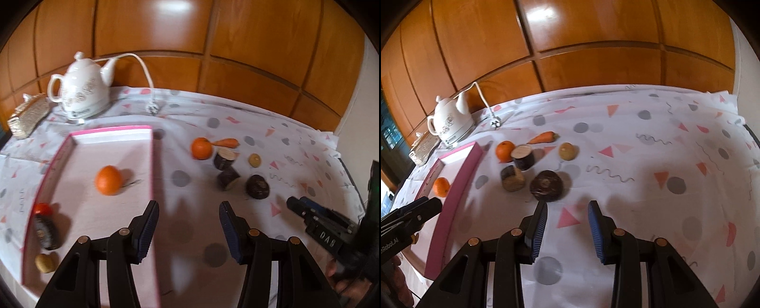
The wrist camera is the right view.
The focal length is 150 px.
Tell me the distance between the tan fruit at pixel (568, 151) and the patterned cloth at pixel (665, 166). Measure in centimeters.
The actual distance between the tan fruit at pixel (568, 151) and the patterned cloth at pixel (665, 166) is close to 15.1 cm.
Ignore everything else; how wide is the dark round fruit at pixel (547, 186)? Measure in centimeters.
The real-world width of the dark round fruit at pixel (547, 186) is close to 4.1 cm.
Work out whether the tan fruit at pixel (568, 151) or the dark round fruit at pixel (547, 186) is the more distant one.
From the camera's viewpoint, the farther of the tan fruit at pixel (568, 151) and the dark round fruit at pixel (547, 186) is the tan fruit.
